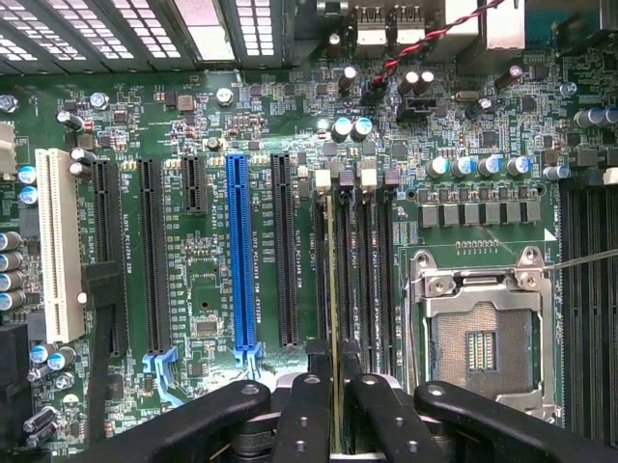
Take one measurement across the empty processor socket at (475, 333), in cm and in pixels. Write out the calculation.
Real size ≈ 6.7 cm
Edges: (424, 335), (551, 331)
Apparent size = √((551 − 424)² + (335 − 331)²) = 127 px
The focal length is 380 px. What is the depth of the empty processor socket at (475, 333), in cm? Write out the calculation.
Depth = focal length × real size ÷ apparent size = 380 × 6.7 ÷ 127 = 20.0 cm
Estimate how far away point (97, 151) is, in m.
0.180
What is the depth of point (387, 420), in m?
0.087
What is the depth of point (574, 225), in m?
0.189
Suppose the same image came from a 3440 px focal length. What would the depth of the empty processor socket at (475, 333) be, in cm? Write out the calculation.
Depth = focal length × real size ÷ apparent size = 3440 × 6.7 ÷ 127 = 181.5 cm
